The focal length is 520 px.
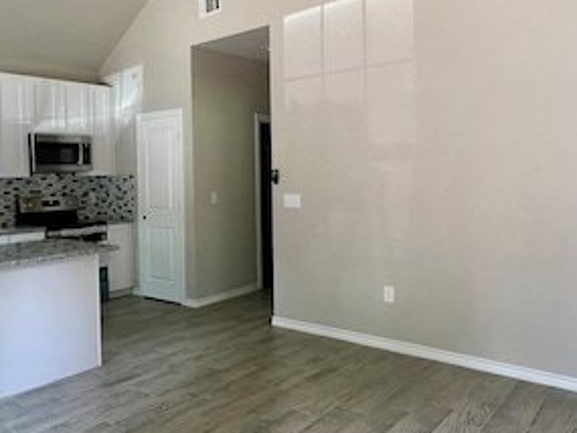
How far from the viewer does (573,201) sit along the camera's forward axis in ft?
12.0

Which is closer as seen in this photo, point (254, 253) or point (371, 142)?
point (371, 142)

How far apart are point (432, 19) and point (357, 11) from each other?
0.61m

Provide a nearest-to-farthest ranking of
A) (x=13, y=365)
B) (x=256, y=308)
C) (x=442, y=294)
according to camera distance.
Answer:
(x=13, y=365) → (x=442, y=294) → (x=256, y=308)

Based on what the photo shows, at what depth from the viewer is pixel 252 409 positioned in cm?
329

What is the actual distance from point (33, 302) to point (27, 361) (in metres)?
0.40

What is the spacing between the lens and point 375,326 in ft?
14.6

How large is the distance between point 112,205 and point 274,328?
9.40ft

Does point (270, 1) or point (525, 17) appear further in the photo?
point (270, 1)

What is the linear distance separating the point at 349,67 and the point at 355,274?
1.70 meters

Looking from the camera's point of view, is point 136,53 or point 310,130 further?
point 136,53

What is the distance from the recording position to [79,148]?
19.0 feet

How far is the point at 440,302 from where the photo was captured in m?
4.14

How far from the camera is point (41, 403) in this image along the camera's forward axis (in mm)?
3224

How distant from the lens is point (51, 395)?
3343 millimetres

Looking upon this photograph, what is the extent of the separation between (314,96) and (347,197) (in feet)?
3.00

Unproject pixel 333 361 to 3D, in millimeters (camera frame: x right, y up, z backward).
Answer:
(289, -1088, -4149)

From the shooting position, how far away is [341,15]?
4.33 metres

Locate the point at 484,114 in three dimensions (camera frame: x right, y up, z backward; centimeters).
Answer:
(131, 73, -386)

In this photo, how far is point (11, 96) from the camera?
5193 millimetres

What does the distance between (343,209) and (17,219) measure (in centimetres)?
377

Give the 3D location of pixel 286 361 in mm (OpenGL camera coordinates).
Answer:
(-61, -1095, -4111)

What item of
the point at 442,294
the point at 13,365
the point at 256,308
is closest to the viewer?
the point at 13,365
